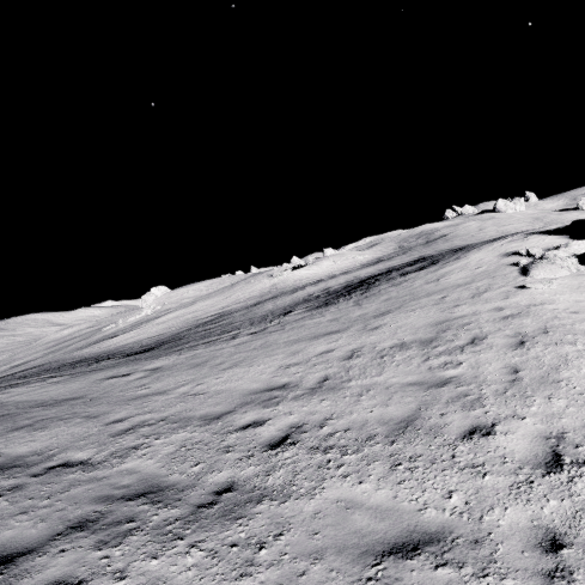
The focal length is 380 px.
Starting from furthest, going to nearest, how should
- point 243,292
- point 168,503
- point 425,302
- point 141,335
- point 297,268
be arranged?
point 297,268, point 243,292, point 141,335, point 425,302, point 168,503

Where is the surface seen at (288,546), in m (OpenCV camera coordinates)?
(-0.04, 2.88, 4.52)

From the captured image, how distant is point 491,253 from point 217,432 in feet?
54.6

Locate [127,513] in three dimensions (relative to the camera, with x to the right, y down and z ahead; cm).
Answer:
(-235, 314, 563)

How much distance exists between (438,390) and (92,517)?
20.3 feet

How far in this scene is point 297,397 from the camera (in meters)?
8.80

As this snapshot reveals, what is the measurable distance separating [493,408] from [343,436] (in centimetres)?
254

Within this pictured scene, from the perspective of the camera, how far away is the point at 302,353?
11.9 meters

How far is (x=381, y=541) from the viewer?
4.38m

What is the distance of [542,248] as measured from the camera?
56.7 feet

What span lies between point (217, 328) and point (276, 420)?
19.7 m

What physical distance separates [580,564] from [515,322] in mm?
7259

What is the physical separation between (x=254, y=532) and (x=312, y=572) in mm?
983

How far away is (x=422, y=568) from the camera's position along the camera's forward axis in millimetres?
3931

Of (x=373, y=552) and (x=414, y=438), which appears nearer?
(x=373, y=552)

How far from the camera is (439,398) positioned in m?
7.26

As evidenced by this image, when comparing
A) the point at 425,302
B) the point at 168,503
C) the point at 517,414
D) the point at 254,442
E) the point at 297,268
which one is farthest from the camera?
the point at 297,268

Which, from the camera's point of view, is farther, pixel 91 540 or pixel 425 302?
pixel 425 302

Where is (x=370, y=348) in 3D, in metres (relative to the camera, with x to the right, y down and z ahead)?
(2.19, 1.58, 10.88)

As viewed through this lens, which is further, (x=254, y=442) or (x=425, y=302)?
(x=425, y=302)

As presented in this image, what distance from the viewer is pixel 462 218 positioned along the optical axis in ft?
236

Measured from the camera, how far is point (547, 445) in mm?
5378

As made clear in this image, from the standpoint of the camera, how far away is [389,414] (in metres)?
7.14
